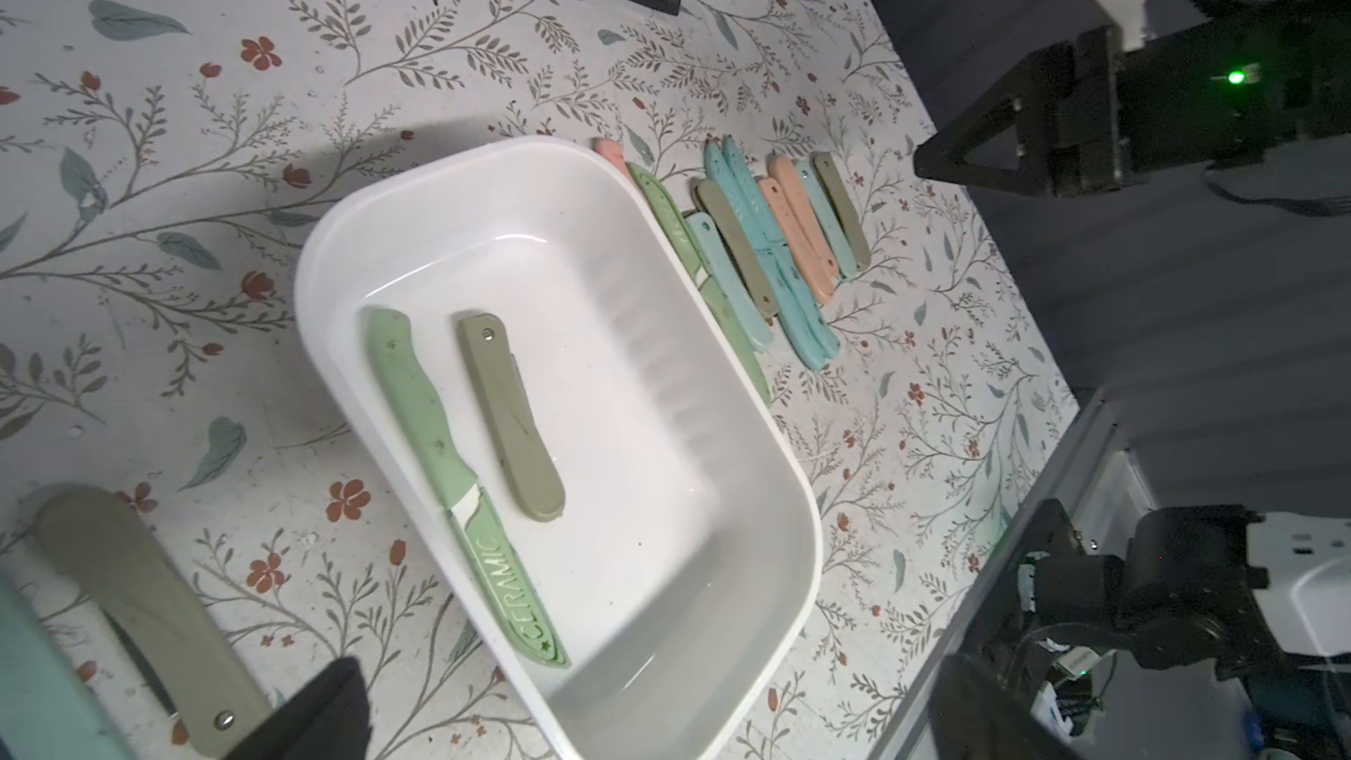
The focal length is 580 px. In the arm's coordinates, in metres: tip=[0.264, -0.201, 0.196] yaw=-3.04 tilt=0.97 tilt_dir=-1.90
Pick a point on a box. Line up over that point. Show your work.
Box: at (671, 468)
Going straight down, the gripper lands at: (419, 634)
Offset right in the image ≈ 0.126 m
Offset up in the image ≈ 0.079 m
Image right, in the arm's axes = (cos(yaw), sin(yaw)) = (cos(-3.04), sin(-3.04)) = (-0.995, -0.101)
Image up, in the arm's axes = (-sin(yaw), cos(yaw)) = (0.101, -0.995)
Move = offset right * image right + offset up * image up = 0.126 * (-0.995, -0.101) + 0.079 * (0.101, -0.995) = (-0.117, -0.091) m
Goal = tip + move = (0.264, -0.201) + (-0.117, -0.091) = (0.147, -0.292) m
Length of the move = sqrt((-0.117)^2 + (-0.091)^2) = 0.148 m
Lined up to begin with (within 0.02 m)? 0.148 >= 0.02, so no
